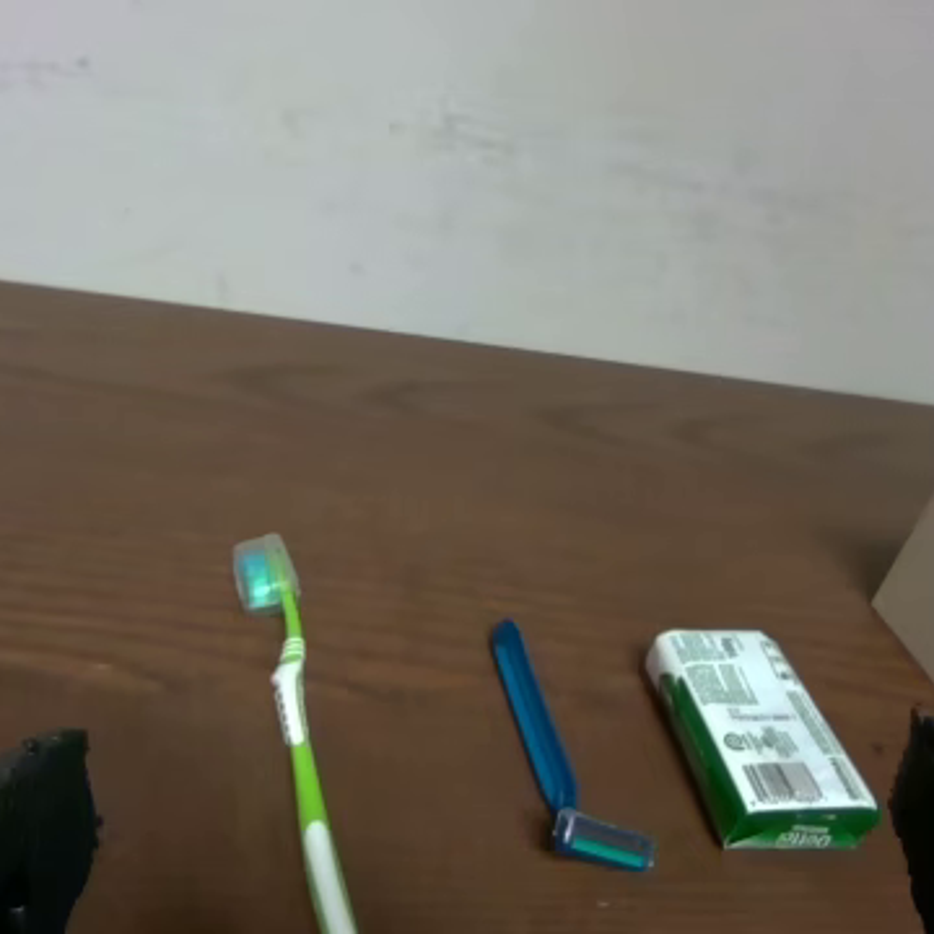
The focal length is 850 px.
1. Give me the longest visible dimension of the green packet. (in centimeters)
8.7 centimetres
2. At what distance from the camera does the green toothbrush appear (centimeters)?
34.5 centimetres
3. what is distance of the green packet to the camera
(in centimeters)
28.9 centimetres
